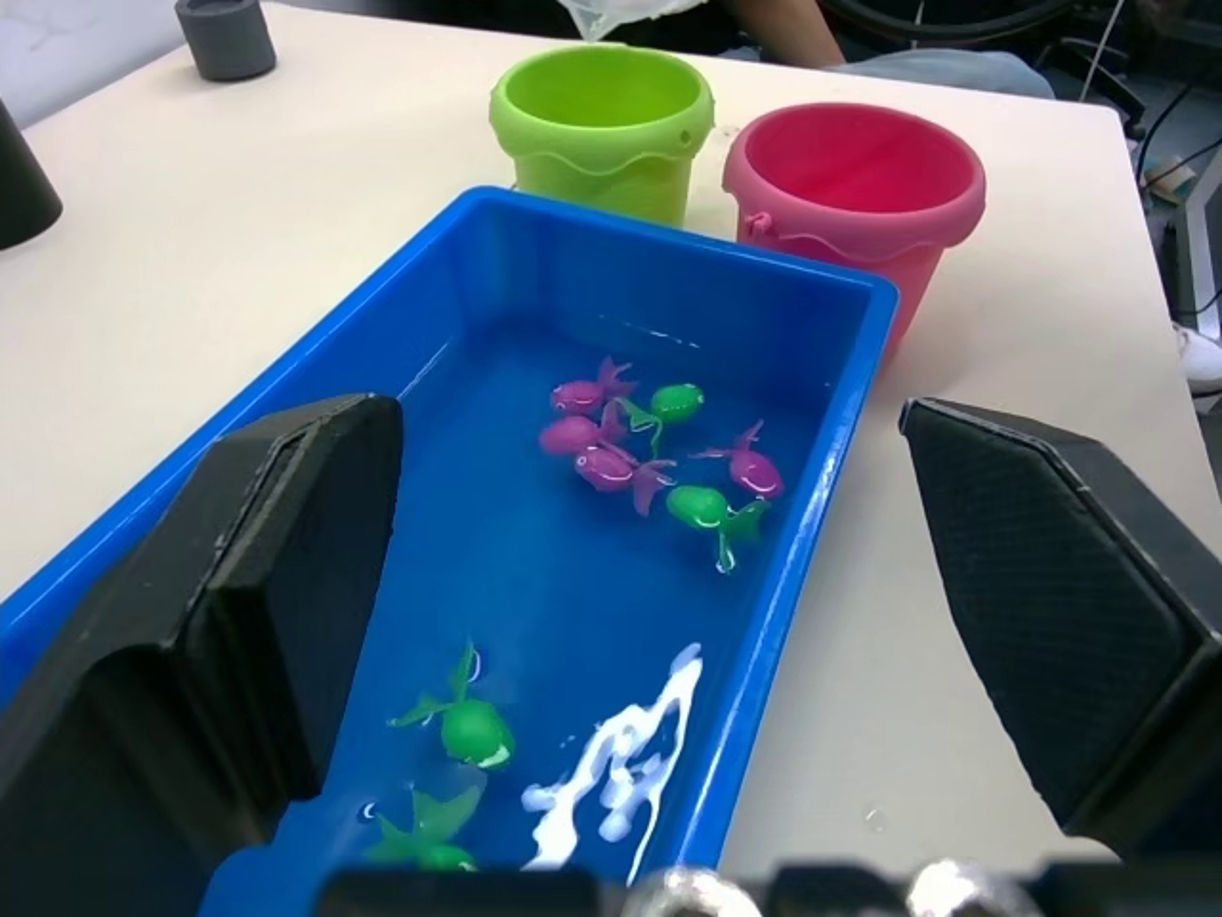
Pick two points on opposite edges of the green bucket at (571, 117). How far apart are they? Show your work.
Real size ≈ 10.6 cm
Edges: (493, 99), (700, 147)
Apparent size = √((700 - 493)² + (147 - 99)²) = 212 px
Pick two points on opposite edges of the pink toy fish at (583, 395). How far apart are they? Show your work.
Real size ≈ 3.4 cm
Edges: (559, 410), (620, 374)
Apparent size = √((620 - 559)² + (410 - 374)²) = 71 px
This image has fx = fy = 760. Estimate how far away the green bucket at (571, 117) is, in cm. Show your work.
Distance from the camera = focal length × real size / apparent size = 760 × 10.6 / 212 = 38.0 cm
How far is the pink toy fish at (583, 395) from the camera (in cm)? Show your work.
Distance from the camera = focal length × real size / apparent size = 760 × 3.4 / 71 = 36.4 cm
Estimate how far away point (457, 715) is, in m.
0.23
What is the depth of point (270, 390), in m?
0.25
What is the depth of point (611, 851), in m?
0.21
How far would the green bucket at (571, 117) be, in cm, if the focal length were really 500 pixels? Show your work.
Distance from the camera = focal length × real size / apparent size = 500 × 10.6 / 212 = 25.0 cm
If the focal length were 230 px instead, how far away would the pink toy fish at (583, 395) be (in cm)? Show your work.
Distance from the camera = focal length × real size / apparent size = 230 × 3.4 / 71 = 11.0 cm
